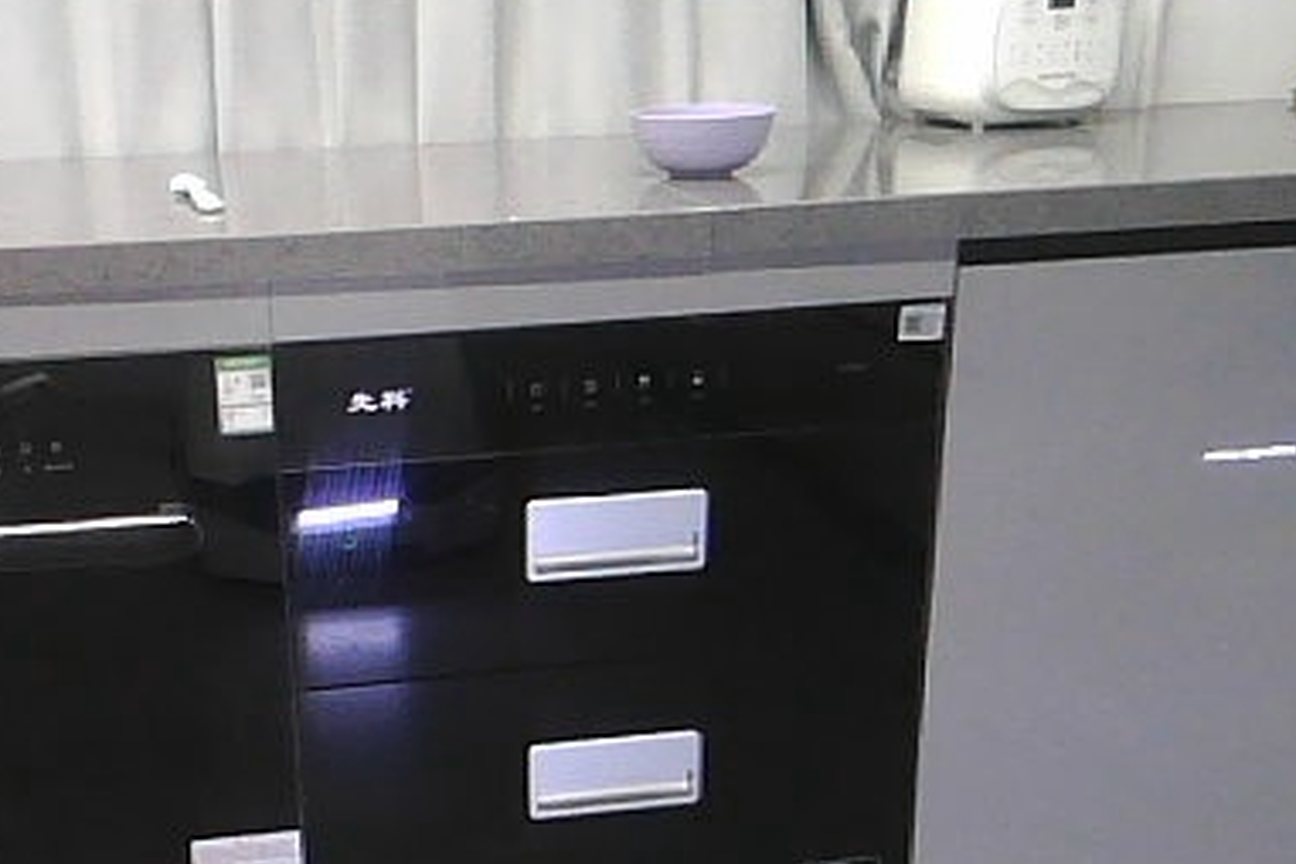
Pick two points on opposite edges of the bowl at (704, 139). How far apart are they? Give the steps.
True size ≈ 11.2 cm
Opposite edges: (637, 139), (763, 139)
Size in pixels = 763 - 637 = 126 px
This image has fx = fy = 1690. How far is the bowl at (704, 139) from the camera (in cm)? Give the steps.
Distance from the camera = focal length × true size / size in pixels = 1690 × 11.2 / 126 = 150.2 cm
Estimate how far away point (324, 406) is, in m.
1.411
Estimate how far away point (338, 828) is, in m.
1.558
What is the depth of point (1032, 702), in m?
1.617
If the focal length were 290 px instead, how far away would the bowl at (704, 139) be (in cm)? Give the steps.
Distance from the camera = focal length × true size / size in pixels = 290 × 11.2 / 126 = 25.8 cm
